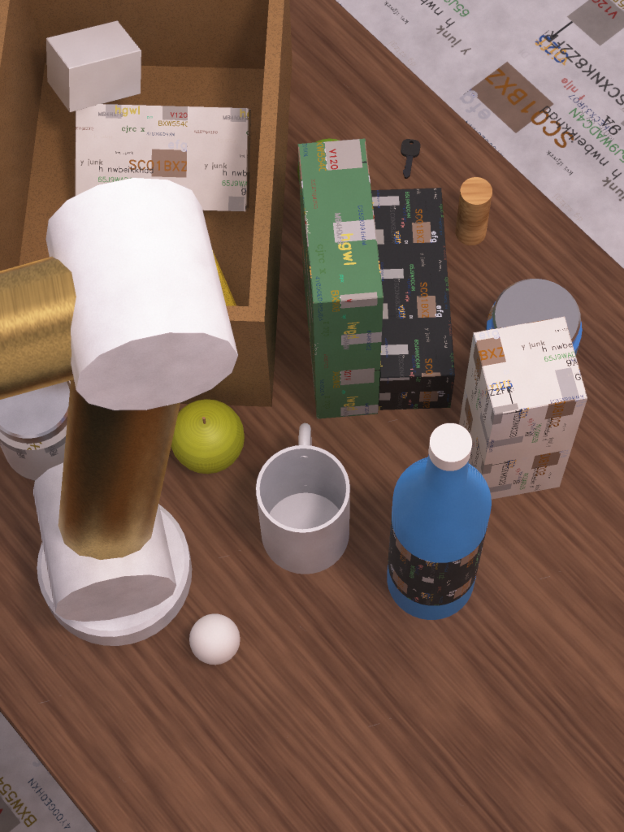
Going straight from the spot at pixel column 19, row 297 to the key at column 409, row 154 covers 0.71 m.
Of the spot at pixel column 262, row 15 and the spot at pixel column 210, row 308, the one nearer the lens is the spot at pixel column 210, row 308.
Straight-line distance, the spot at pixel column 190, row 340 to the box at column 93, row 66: 0.63 m.
